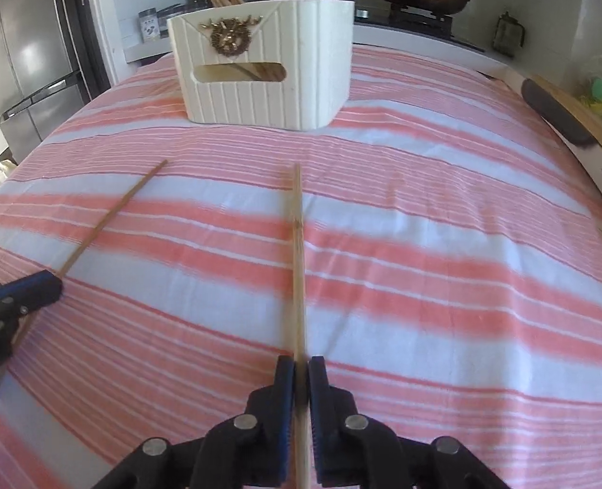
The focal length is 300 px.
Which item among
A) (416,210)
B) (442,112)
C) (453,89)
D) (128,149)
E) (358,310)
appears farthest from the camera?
(453,89)

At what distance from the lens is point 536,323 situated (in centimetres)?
12.9

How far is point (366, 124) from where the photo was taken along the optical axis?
265mm

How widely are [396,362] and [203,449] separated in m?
0.10

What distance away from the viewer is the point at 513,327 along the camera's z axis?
5.04 inches

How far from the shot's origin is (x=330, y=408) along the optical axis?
7.6cm

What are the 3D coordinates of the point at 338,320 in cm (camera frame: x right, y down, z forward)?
(1.8, 3.6, 13.7)

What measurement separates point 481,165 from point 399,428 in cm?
23.8

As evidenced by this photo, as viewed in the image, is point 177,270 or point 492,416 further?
point 177,270

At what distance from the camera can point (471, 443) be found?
3.61 inches

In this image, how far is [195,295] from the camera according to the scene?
0.480 ft

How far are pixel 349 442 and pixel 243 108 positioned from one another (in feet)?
0.90

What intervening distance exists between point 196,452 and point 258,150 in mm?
220

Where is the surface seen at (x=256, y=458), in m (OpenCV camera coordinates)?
(-0.011, 0.052, 0.058)

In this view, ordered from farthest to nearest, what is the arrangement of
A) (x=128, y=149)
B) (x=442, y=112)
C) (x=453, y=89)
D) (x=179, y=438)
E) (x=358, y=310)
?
(x=453, y=89) > (x=442, y=112) > (x=128, y=149) > (x=358, y=310) > (x=179, y=438)

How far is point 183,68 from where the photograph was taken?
234 mm

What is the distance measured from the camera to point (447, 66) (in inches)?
19.80

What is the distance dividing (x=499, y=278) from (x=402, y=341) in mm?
80

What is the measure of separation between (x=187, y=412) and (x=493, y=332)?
6.21 inches

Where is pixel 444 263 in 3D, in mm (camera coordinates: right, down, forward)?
(84, 9, 158)

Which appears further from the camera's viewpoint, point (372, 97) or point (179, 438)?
point (372, 97)

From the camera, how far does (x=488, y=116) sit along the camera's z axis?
315 mm
